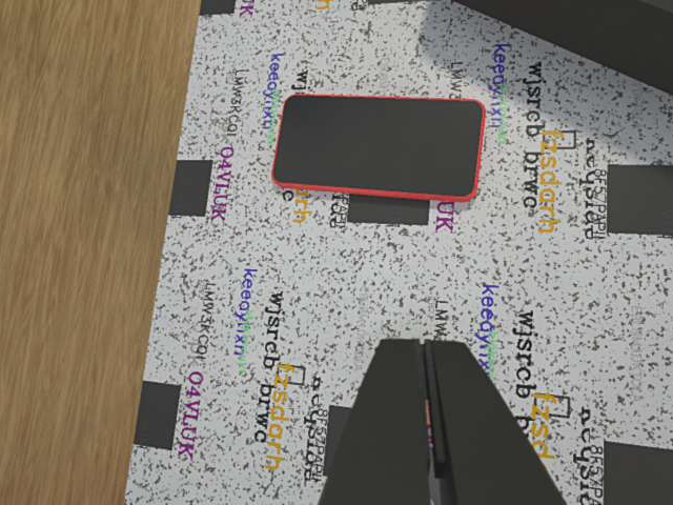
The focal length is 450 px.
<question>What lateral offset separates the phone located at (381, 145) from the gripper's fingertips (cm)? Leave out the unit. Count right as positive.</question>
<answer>-1.3</answer>
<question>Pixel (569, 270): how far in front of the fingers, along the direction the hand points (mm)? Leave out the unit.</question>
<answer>166</answer>
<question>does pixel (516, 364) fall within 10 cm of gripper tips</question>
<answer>no</answer>
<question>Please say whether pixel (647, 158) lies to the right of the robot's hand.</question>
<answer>yes</answer>
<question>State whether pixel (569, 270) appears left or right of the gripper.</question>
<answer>right</answer>
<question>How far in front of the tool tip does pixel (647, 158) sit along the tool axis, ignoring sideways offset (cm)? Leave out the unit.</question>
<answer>20.2</answer>
